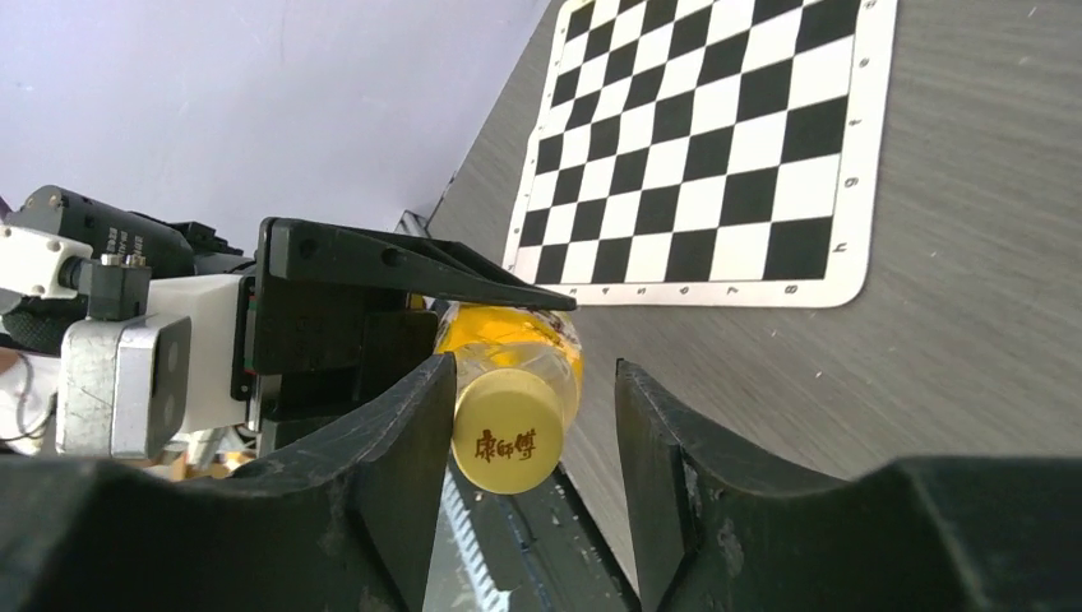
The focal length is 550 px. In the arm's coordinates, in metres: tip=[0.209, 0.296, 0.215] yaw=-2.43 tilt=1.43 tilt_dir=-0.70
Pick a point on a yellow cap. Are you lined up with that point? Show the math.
Yellow cap: at (508, 423)
Spot straight below the gripper: (840, 467)
Offset right in the picture ≈ -0.008 m
Offset up in the picture ≈ -0.014 m, ignoring height (the point only appears above the landing spot because of the viewpoint)
Picture right, in the arm's axes = (cos(yaw), sin(yaw)) = (cos(-2.43), sin(-2.43)) = (-0.757, -0.653)
Picture up, in the arm's axes = (-sin(yaw), cos(yaw)) = (0.653, -0.757)
Move = offset right * picture right + offset up * picture up = -0.008 * (-0.757, -0.653) + (-0.014) * (0.653, -0.757) = (-0.003, 0.016) m
Goal = tip + move = (0.209, 0.296) + (-0.003, 0.016) = (0.206, 0.312) m
Length of the move = sqrt((-0.003)^2 + 0.016^2) = 0.016 m
Lined up (within 0.02 m)? 0.016 < 0.02, so yes
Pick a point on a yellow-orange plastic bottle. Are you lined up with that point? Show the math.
Yellow-orange plastic bottle: at (516, 347)
Spot straight below the gripper: (840, 467)
Offset right in the picture ≈ -0.034 m
Offset up in the picture ≈ 0.022 m
Picture right, in the arm's axes = (cos(yaw), sin(yaw)) = (cos(-2.43), sin(-2.43)) = (-0.757, -0.653)
Picture up, in the arm's axes = (-sin(yaw), cos(yaw)) = (0.653, -0.757)
Move = offset right * picture right + offset up * picture up = -0.034 * (-0.757, -0.653) + 0.022 * (0.653, -0.757) = (0.040, 0.006) m
Goal = tip + move = (0.209, 0.296) + (0.040, 0.006) = (0.249, 0.302) m
Length of the move = sqrt(0.040^2 + 0.006^2) = 0.040 m
Lined up (within 0.02 m)? 0.040 >= 0.02, so no
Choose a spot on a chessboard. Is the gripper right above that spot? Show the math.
Chessboard: at (697, 191)
Spot straight below the gripper: (840, 467)
Offset right in the picture ≈ -0.048 m
Offset up in the picture ≈ 0.192 m
Picture right, in the arm's axes = (cos(yaw), sin(yaw)) = (cos(-2.43), sin(-2.43)) = (-0.757, -0.653)
Picture up, in the arm's axes = (-sin(yaw), cos(yaw)) = (0.653, -0.757)
Move = offset right * picture right + offset up * picture up = -0.048 * (-0.757, -0.653) + 0.192 * (0.653, -0.757) = (0.162, -0.114) m
Goal = tip + move = (0.209, 0.296) + (0.162, -0.114) = (0.371, 0.182) m
Length of the move = sqrt(0.162^2 + (-0.114)^2) = 0.198 m
Lined up (within 0.02 m)? 0.198 >= 0.02, so no
